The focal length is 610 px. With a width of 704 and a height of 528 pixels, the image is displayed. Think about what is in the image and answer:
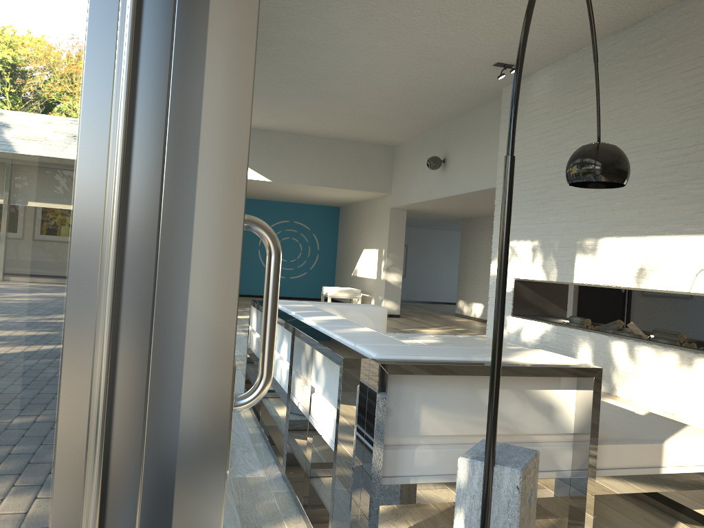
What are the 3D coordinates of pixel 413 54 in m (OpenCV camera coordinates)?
(0.62, -2.02, 6.11)

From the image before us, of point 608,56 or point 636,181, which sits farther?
point 608,56

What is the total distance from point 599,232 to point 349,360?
407 centimetres

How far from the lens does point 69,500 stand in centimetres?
44

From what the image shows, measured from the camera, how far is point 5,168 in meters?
0.21

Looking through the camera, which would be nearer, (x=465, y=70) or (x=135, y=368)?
(x=135, y=368)

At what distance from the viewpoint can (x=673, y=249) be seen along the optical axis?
176 inches

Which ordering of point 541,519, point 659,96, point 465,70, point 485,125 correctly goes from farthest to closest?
point 485,125
point 465,70
point 659,96
point 541,519

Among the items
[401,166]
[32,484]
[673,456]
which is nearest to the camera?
[32,484]

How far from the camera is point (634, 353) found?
476 cm

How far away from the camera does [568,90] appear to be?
229 inches

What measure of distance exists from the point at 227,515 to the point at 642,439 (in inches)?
59.1

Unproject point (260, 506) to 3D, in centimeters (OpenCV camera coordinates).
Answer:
(-34, 93, 227)

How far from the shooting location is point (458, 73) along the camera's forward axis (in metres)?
6.59

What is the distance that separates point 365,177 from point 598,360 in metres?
6.30

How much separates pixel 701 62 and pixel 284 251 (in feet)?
34.0

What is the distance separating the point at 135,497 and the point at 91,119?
0.43 m

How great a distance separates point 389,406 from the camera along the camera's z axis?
1865mm

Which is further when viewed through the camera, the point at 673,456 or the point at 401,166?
the point at 401,166

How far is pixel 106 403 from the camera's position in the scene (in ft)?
1.96

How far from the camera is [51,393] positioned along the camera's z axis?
1.09ft

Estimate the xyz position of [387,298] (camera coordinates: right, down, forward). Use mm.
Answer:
(631, 759, 10869)

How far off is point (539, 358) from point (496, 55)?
15.2 feet
